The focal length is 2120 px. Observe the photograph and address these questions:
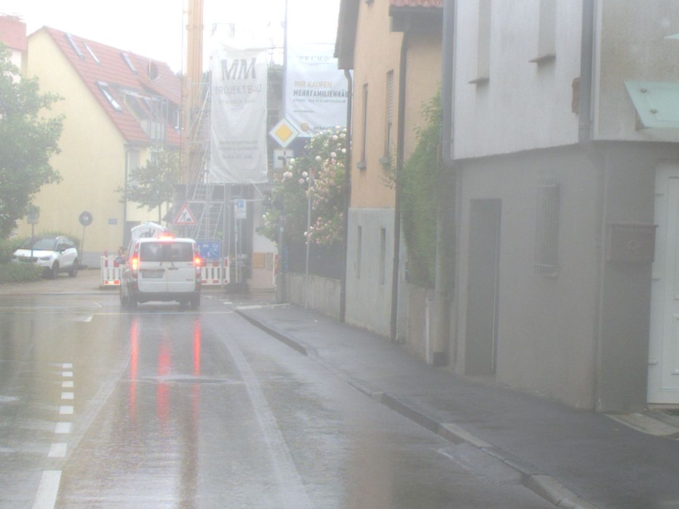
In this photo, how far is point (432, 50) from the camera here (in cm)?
3194

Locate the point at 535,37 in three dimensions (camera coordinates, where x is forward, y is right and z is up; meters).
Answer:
(21.71, 2.00, 2.20)

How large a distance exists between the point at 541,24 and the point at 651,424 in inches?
207

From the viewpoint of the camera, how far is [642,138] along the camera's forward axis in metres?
17.9

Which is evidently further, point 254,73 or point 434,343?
point 254,73

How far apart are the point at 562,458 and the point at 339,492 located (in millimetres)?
39946

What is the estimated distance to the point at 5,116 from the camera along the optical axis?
7482 cm

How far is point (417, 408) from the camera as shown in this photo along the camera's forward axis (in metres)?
20.0

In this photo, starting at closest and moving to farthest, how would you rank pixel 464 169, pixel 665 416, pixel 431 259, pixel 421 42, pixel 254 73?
pixel 665 416
pixel 464 169
pixel 431 259
pixel 421 42
pixel 254 73

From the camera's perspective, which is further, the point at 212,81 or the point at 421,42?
the point at 212,81

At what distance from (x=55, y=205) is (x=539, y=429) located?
207 feet

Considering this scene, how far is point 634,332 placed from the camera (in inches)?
711

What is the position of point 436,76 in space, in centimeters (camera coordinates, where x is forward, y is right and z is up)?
(3196, 145, 267)

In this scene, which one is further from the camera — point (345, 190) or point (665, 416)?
point (345, 190)

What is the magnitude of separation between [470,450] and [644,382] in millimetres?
2741

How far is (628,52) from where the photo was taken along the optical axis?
58.7 ft

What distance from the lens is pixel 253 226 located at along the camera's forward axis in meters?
76.1

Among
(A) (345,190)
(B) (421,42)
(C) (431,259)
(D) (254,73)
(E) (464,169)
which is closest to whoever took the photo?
(E) (464,169)

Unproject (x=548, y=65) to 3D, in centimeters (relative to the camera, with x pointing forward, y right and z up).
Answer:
(2097, 206, 186)

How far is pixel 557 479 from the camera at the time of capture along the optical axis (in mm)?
13561

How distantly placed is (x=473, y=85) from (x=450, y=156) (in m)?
1.33

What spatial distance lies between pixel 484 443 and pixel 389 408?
4.17m

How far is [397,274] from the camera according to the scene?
113 ft
